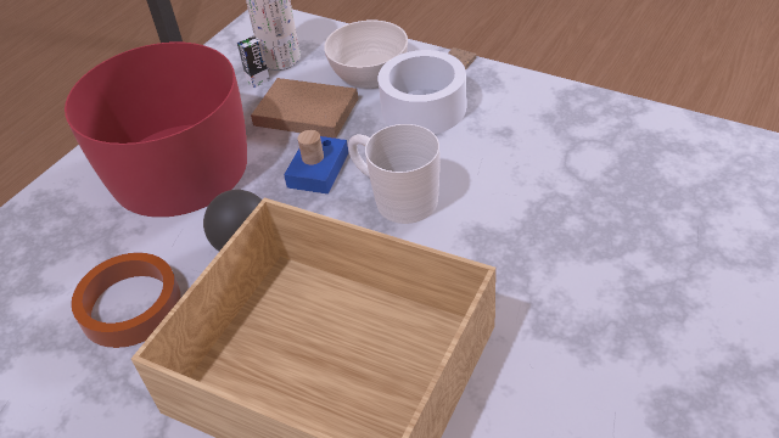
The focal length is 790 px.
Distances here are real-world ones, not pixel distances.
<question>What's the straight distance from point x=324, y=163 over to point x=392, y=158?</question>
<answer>3.1in</answer>
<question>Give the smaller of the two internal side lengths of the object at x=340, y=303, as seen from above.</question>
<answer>7.3in</answer>
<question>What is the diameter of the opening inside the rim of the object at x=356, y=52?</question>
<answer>3.9in</answer>
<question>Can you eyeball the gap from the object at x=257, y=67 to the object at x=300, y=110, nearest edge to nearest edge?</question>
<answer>0.9in</answer>
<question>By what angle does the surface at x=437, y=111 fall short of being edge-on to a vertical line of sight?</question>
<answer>0°</answer>
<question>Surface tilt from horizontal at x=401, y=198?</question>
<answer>86°</answer>
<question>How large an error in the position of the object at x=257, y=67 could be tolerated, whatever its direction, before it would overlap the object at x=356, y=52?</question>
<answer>3.0in</answer>
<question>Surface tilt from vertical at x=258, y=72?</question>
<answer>0°</answer>
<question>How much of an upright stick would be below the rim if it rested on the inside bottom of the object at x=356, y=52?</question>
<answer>1.6in</answer>
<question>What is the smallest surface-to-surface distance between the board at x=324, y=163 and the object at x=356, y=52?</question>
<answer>4.1in</answer>
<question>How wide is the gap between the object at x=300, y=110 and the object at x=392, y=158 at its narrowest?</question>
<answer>2.9in</answer>
